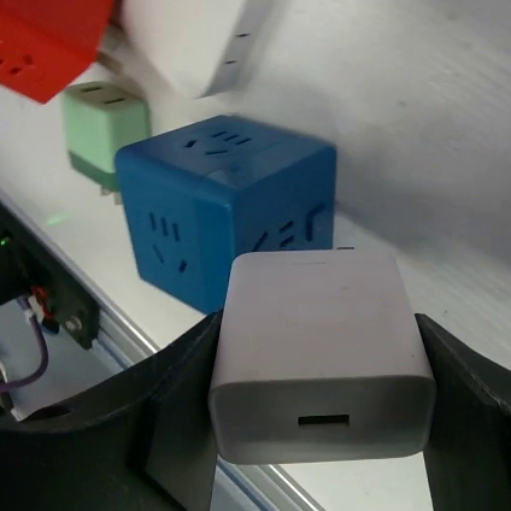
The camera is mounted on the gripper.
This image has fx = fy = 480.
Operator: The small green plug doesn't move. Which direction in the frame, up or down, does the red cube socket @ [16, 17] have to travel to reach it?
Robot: Down
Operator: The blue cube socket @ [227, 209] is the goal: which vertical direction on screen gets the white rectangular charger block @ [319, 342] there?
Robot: Up
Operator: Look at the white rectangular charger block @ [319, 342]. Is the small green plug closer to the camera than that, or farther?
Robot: Farther
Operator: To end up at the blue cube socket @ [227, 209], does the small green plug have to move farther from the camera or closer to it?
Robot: Closer
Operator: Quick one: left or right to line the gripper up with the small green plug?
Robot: Left
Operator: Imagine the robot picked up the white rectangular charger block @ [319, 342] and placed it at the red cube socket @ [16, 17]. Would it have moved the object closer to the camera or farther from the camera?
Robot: Farther
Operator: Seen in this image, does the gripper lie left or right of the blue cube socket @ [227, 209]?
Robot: Right
